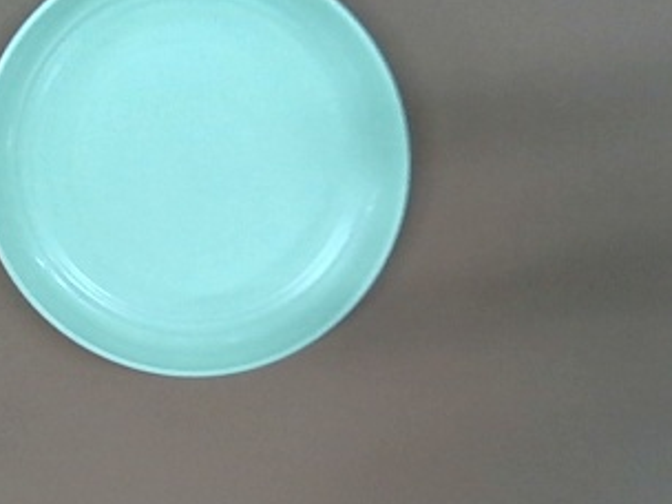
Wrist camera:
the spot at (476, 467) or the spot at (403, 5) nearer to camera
spot at (403, 5)
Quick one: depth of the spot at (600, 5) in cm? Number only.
42.8
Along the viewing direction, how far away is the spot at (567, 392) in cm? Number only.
48.8
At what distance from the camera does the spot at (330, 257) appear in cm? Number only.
43.4
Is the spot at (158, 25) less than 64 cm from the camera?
Yes.
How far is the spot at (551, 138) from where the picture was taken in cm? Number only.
44.3
